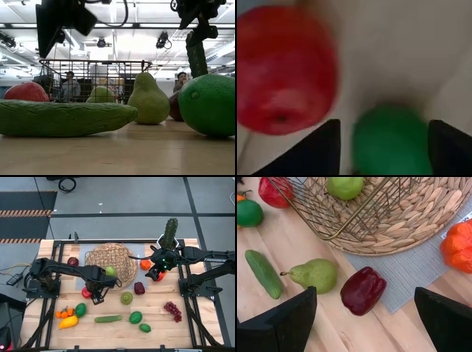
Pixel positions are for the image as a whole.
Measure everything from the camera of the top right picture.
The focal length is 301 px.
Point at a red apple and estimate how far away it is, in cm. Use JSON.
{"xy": [277, 67], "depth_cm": 16.3}
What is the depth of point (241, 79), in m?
0.166
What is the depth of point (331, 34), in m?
0.228
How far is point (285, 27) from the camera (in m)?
0.169
